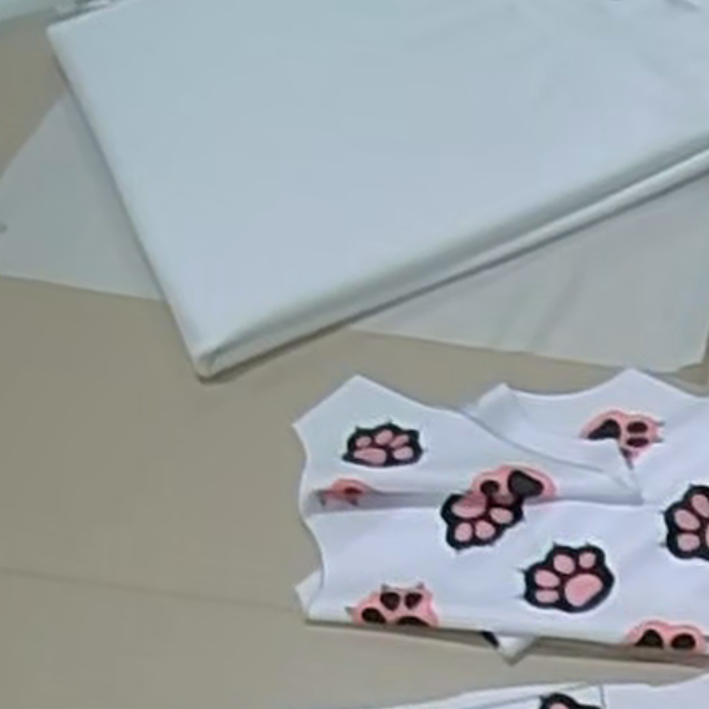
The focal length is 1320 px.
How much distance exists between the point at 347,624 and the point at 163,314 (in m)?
0.197

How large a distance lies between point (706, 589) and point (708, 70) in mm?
304

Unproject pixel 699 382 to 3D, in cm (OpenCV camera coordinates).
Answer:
(15.6, 1.3, 58.7)

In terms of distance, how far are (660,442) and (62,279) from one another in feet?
1.035

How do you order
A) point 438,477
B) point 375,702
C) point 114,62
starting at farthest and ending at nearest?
point 114,62
point 438,477
point 375,702

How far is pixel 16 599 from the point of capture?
0.575 m

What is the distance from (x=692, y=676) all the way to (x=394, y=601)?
0.119m

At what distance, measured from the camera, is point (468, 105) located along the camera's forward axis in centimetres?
71.7

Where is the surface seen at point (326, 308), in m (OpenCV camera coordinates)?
(-0.013, -0.022, 0.644)

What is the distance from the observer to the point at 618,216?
66.5 cm

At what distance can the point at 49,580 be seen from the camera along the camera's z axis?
578 mm

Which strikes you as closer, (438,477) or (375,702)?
(375,702)

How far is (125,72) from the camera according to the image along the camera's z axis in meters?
0.775

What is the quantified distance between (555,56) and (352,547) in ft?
1.027

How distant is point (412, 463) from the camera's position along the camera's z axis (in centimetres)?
57.6

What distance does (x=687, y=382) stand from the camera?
23.20 inches

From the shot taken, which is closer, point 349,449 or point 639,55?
point 349,449

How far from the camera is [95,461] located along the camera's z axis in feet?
2.007

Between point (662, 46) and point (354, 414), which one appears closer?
point (354, 414)

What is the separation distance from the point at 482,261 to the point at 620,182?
0.084 meters

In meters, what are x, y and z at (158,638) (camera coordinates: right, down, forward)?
(-0.077, 0.113, 0.552)

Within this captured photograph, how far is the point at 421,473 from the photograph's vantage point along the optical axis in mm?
572

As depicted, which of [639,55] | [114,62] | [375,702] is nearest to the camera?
[375,702]
